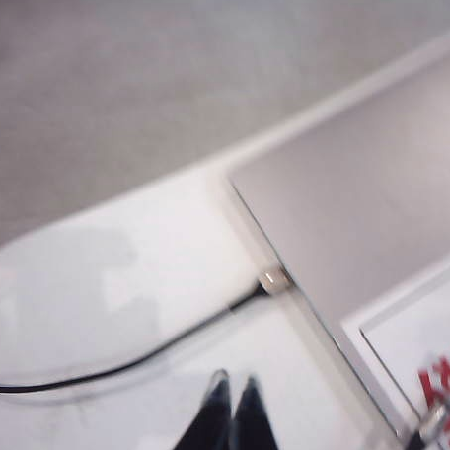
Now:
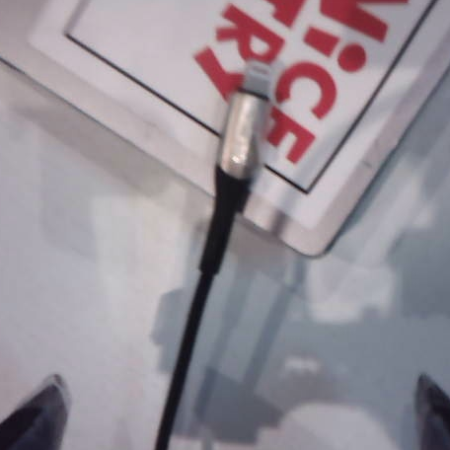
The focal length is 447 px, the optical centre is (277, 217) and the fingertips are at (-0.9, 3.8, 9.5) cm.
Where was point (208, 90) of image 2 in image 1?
[420, 391]
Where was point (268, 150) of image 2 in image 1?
[440, 434]
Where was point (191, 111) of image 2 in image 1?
[408, 397]
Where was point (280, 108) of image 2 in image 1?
out of view
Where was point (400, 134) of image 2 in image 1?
out of view
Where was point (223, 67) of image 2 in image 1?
[430, 384]
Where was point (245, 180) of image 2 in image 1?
[427, 445]
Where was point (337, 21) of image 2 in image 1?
out of view
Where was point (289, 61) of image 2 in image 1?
out of view
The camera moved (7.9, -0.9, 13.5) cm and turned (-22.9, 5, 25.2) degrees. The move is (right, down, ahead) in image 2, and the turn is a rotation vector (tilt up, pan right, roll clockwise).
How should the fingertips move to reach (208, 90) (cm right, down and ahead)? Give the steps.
In image 1: (420, 391)
Lens distortion: small
Corrected for the turn = (420, 391) rotated by (22.9, -5, -25.2) degrees = (392, 145)
Parallax in x = 392 - 208 = 184 px
Pixels from centre = 392 - 277 = 115 px
Depth = (focal length * move right - pixels from centre * move ahead) / parallax = (447 * 7.9 - 115 * 13.5) / 184 = (3531.3 - 1552.5) / 184 = 1978.8 / 184 = 10.8 cm
Right of the camera = (x - centre x) * depth / focal length = (208 - 277) * 10.8 / 447 = -1.7 cm
Down from the camera = (y - centre y) * depth / focal length = (90 - 217) * 10.8 / 447 = -3.1 cm
Offset = (right, down, depth) - fingertips = (-1.7, -3.1, 10.8) - (-0.9, 3.8, 9.5) = (-0.8, -6.9, 1.3) cm
Between the fingers? no
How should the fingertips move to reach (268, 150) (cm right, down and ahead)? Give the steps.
In image 1: (440, 434)
Lens distortion: small
Corrected for the turn = (440, 434) rotated by (22.9, -5, -25.2) degrees = (420, 172)
Parallax in x = 420 - 268 = 152 px
Pixels from centre = 420 - 277 = 143 px
Depth = (focal length * move right - pixels from centre * move ahead) / parallax = (447 * 7.9 - 143 * 13.5) / 152 = (3531.3 - 1930.5) / 152 = 1600.8 / 152 = 10.5 cm
Right of the camera = (x - centre x) * depth / focal length = (268 - 277) * 10.5 / 447 = -0.2 cm
Down from the camera = (y - centre y) * depth / focal length = (150 - 217) * 10.5 / 447 = -1.6 cm
Offset = (right, down, depth) - fingertips = (-0.2, -1.6, 10.5) - (-0.9, 3.8, 9.5) = (0.7, -5.4, 1.0) cm
Between the fingers? no
